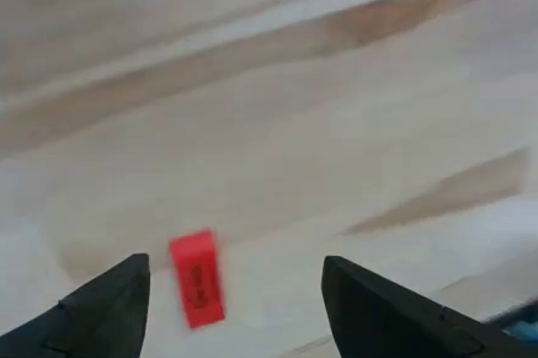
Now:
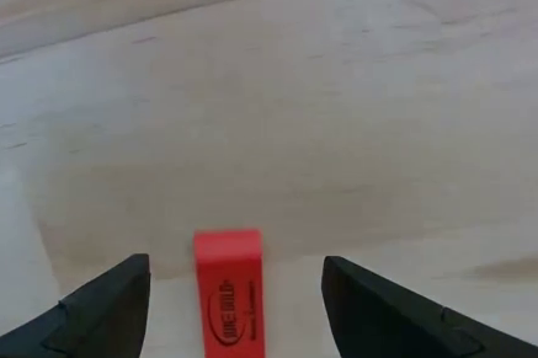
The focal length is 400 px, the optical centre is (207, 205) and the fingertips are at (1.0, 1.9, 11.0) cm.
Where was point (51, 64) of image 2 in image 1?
[60, 147]
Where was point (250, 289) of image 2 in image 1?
[211, 270]
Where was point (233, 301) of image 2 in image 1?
[202, 279]
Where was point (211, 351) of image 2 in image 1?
[188, 313]
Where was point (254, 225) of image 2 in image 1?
[207, 228]
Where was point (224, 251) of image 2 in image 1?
[192, 249]
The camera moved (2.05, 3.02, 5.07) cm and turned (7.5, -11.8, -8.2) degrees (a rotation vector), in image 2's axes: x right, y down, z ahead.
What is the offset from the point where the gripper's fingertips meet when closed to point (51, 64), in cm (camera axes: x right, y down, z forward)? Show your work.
Match in image 1: (60, 147)
Lens distortion: small
Without the rotation = (60, 147) rotated by (-7.5, 11.8, 8.2) degrees = (155, 188)
Shift in y = 188 - 64 = 124 px
Pixels from centre = 188 - 205 = -17 px
Depth = (focal length * move down - pixels from centre * move ahead) / shift = (400 * 3.02 - (-17) * 5.07) / 124 = (1208 - (-86.19)) / 124 = 1294.19 / 124 = 10.4 cm
Right of the camera = (x - centre x) * depth / focal length = (51 - 207) * 10.4 / 400 = -4.1 cm
Down from the camera = (y - centre y) * depth / focal length = (64 - 205) * 10.4 / 400 = -3.7 cm
From the fingertips = (right, down, depth) - fingertips = (-4.1, -3.7, 10.4) - (1.0, 1.9, 11.0) = (-5.1, -5.6, -0.6) cm
Would closing now pinch that exact spot? no
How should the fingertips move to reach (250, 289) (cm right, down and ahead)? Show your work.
Match in image 1: (211, 270)
Lens distortion: small
Without the rotation = (211, 270) rotated by (-7.5, 11.8, 8.2) degrees = (282, 333)
Shift in y = 333 - 289 = 44 px
Pixels from centre = 333 - 205 = 128 px
Depth = (focal length * move down - pixels from centre * move ahead) / shift = (400 * 3.02 - 128 * 5.07) / 44 = (1208 - 648.96) / 44 = 559.04 / 44 = 12.7 cm
Right of the camera = (x - centre x) * depth / focal length = (250 - 207) * 12.7 / 400 = 1.4 cm
Down from the camera = (y - centre y) * depth / focal length = (289 - 205) * 12.7 / 400 = 2.7 cm
From the fingertips = (right, down, depth) - fingertips = (1.4, 2.7, 12.7) - (1.0, 1.9, 11.0) = (0.4, 0.8, 1.7) cm
Would closing now pinch that exact spot? maybe
